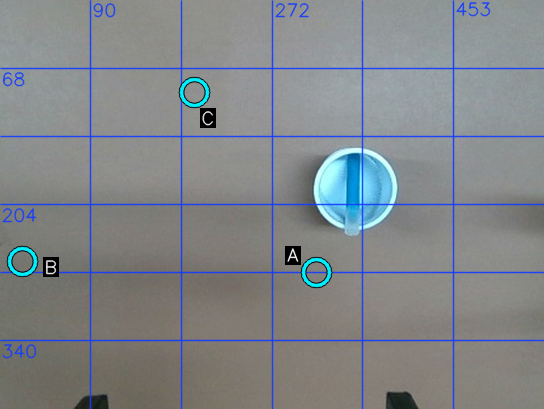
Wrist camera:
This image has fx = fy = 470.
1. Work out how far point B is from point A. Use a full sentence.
Point A lies at a distance from point B of about 41.1 cm.
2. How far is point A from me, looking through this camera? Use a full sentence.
Along the camera's viewing axis, point A is 62.2 cm out.
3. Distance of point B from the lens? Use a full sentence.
The z-distance from the camera to point B is 65.5 cm.
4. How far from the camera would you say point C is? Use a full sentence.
The camera sees point C at a depth of 60.4 cm.
